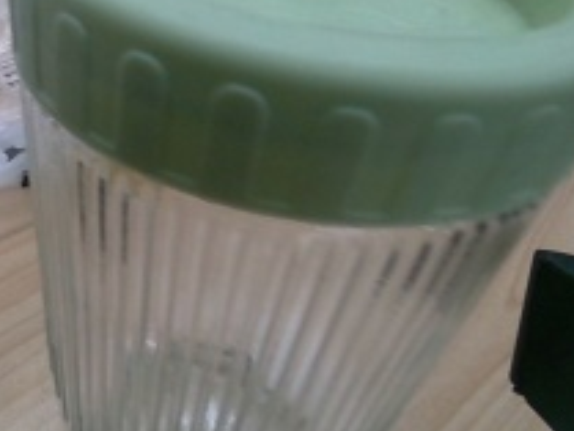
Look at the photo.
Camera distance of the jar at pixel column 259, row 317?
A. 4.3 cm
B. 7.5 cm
B
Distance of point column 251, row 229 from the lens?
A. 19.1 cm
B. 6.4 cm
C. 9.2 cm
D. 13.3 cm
B
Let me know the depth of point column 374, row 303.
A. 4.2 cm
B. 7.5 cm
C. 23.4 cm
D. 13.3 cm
B
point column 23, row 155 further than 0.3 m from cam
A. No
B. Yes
A
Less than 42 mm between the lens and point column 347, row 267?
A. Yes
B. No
B
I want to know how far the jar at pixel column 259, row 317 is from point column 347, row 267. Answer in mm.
13 mm
